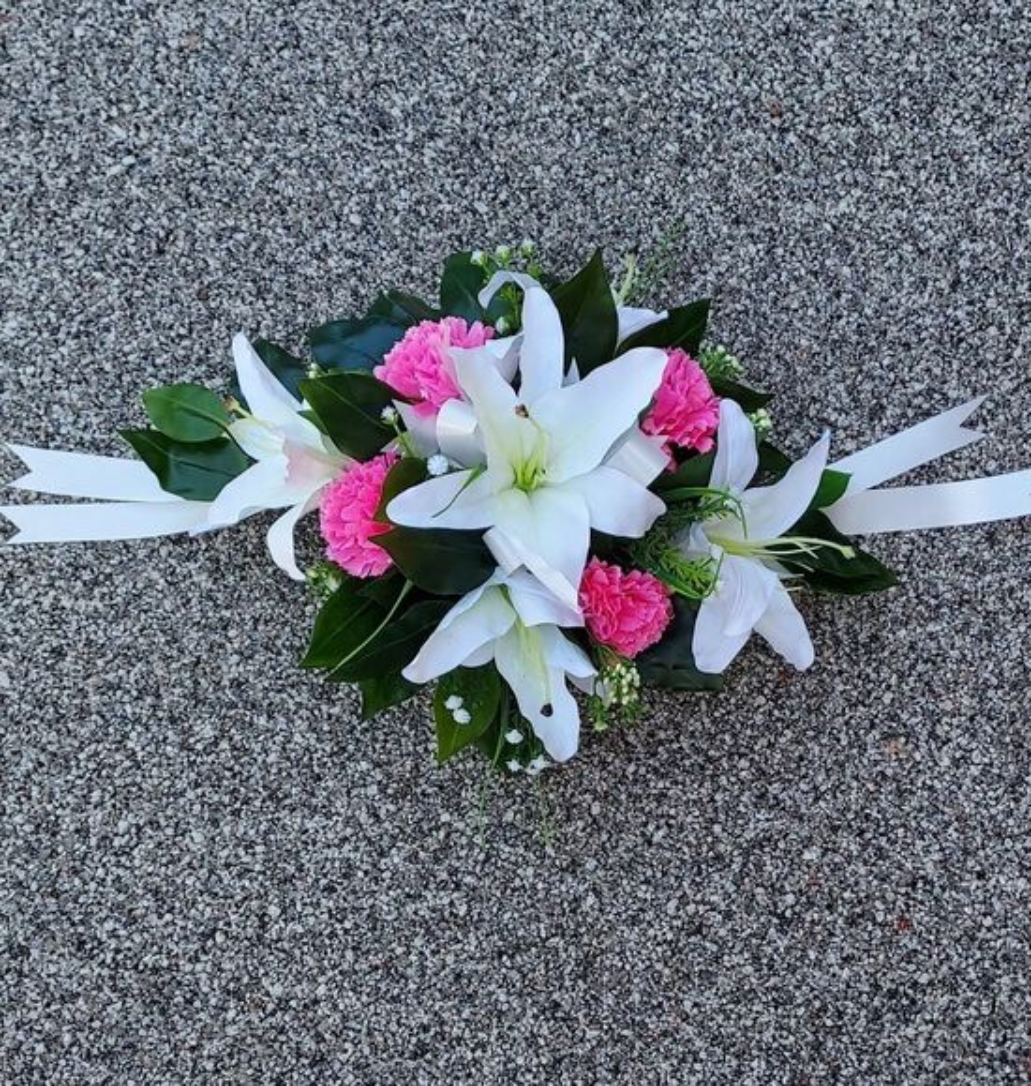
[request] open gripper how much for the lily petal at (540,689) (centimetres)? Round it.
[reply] 3 centimetres
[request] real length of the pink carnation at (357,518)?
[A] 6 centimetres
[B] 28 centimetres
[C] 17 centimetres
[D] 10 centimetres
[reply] A
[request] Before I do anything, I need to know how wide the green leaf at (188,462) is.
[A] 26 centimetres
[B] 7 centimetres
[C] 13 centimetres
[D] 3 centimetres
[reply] D
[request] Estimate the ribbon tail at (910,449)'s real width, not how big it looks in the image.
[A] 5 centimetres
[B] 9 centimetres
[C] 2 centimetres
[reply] C
